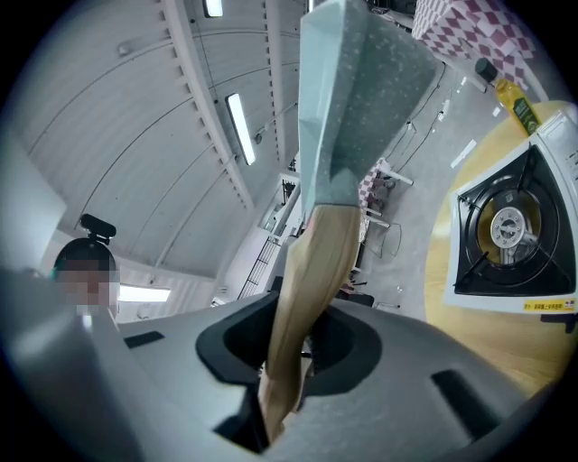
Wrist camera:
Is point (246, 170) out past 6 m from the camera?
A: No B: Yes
A
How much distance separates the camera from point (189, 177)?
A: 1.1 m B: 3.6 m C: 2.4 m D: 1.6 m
D
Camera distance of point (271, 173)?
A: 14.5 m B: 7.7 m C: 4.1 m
C
